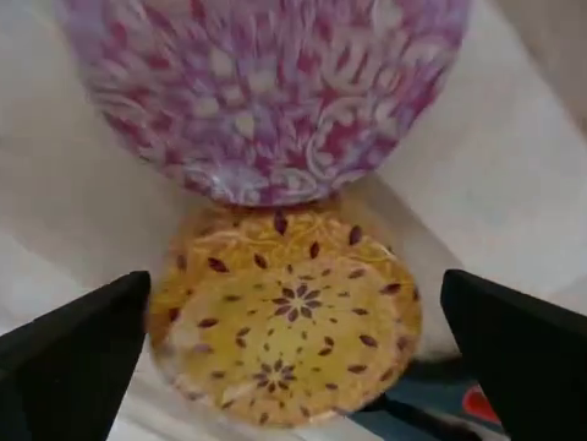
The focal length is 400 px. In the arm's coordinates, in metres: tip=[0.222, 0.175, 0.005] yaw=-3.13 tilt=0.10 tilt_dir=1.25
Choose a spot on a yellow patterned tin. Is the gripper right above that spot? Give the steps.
Yellow patterned tin: at (285, 320)
Spot straight below the gripper: (302, 289)
Gap right in the picture ≈ -0.005 m
Gap up in the picture ≈ 0.008 m, after correcting for the viewing angle (in raw pixels, the point is below the landing spot)
Picture right, in the arm's axes = (cos(yaw), sin(yaw)) = (cos(-3.13), sin(-3.13)) = (-1.000, -0.012)
Picture up, in the arm's axes = (-sin(yaw), cos(yaw)) = (0.012, -1.000)
Move = gap right × picture right + gap up × picture up = -0.005 × (-1.000, -0.012) + 0.008 × (0.012, -1.000) = (0.005, -0.008) m
Goal = tip + move = (0.222, 0.175) + (0.005, -0.008) = (0.227, 0.167) m
Length of the move = √(0.005² + (-0.008)²) = 0.009 m
Lined up (within 0.02 m)? 0.009 < 0.02, so yes
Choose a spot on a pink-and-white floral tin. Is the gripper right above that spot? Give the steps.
Pink-and-white floral tin: at (267, 91)
Spot straight below the gripper: (302, 289)
Gap right in the picture ≈ -0.009 m
Gap up in the picture ≈ 0.056 m
Picture right, in the arm's axes = (cos(yaw), sin(yaw)) = (cos(-3.13), sin(-3.13)) = (-1.000, -0.012)
Picture up, in the arm's axes = (-sin(yaw), cos(yaw)) = (0.012, -1.000)
Move = gap right × picture right + gap up × picture up = -0.009 × (-1.000, -0.012) + 0.056 × (0.012, -1.000) = (0.010, -0.056) m
Goal = tip + move = (0.222, 0.175) + (0.010, -0.056) = (0.232, 0.119) m
Length of the move = √(0.010² + (-0.056)²) = 0.057 m
Lined up (within 0.02 m)? 0.057 ≥ 0.02, so no
